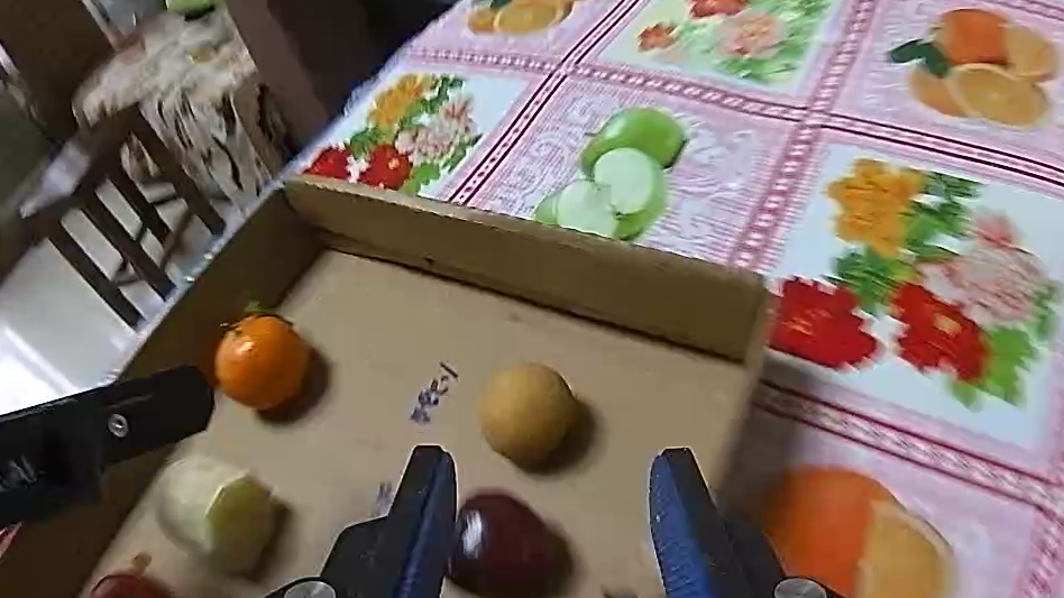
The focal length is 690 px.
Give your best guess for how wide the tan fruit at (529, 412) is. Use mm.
Roughly 27 mm.
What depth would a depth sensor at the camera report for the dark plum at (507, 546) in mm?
Roughly 163 mm.
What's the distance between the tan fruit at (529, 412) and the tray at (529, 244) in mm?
Roughly 52 mm.
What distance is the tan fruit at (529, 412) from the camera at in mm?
Roughly 186 mm.
